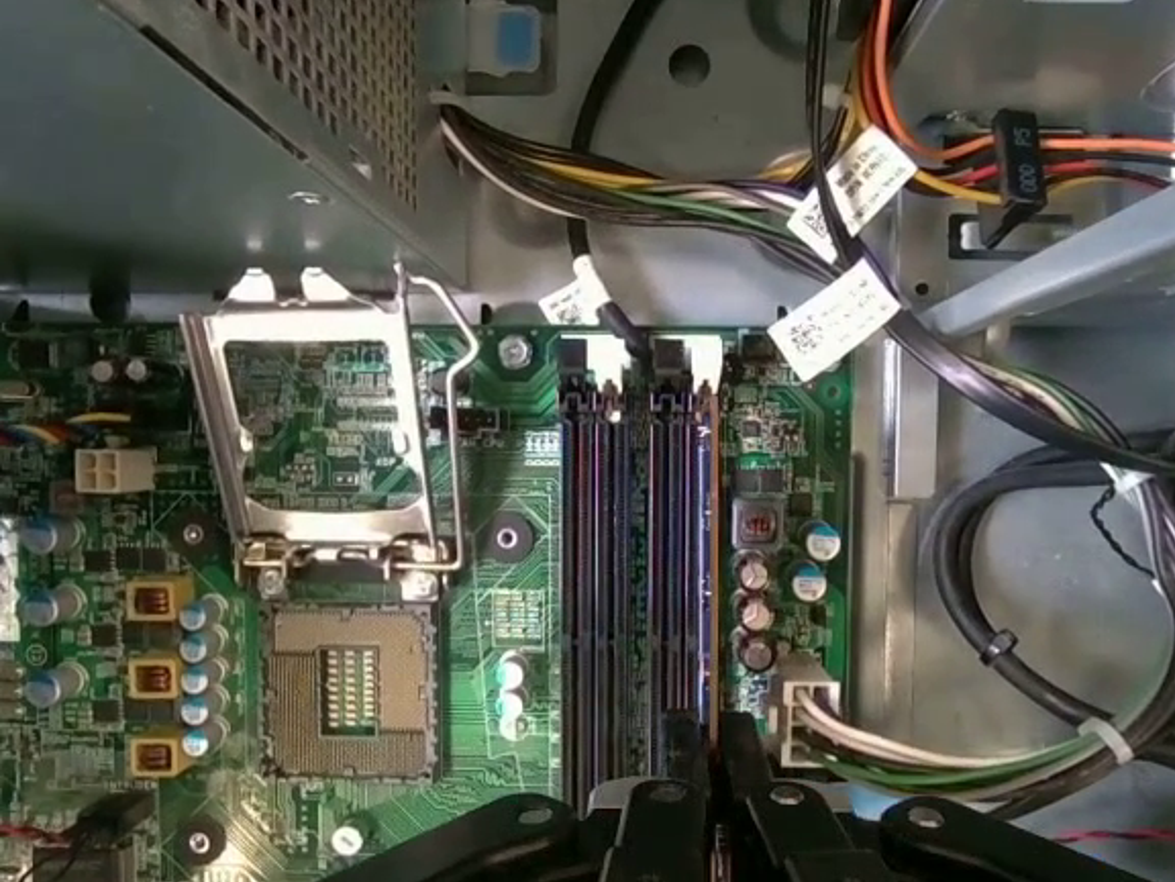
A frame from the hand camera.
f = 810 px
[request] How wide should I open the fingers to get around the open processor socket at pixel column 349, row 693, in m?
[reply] roughly 0.040 metres
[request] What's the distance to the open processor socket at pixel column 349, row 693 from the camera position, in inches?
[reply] About 7.5 inches from the camera.
